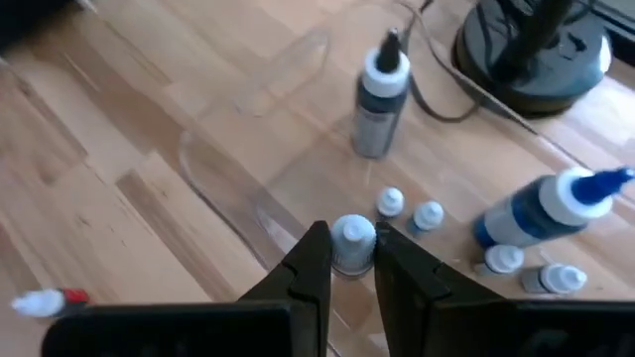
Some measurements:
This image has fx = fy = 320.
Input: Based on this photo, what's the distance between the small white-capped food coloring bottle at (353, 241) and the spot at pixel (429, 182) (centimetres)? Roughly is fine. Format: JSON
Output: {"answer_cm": 19}
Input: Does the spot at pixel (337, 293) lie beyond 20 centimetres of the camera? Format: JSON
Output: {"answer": true}
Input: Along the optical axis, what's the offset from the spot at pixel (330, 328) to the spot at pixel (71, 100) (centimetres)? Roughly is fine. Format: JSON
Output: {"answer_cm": 8}
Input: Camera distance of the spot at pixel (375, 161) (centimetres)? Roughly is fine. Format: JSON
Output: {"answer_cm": 28}
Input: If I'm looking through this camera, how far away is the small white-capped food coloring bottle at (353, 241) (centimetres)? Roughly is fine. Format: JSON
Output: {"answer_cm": 9}
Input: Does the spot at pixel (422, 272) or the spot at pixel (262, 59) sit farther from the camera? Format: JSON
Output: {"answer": "spot at pixel (262, 59)"}
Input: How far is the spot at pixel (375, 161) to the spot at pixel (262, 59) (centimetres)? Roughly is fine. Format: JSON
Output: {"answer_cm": 15}
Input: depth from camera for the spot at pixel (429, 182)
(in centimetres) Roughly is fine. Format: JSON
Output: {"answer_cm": 27}
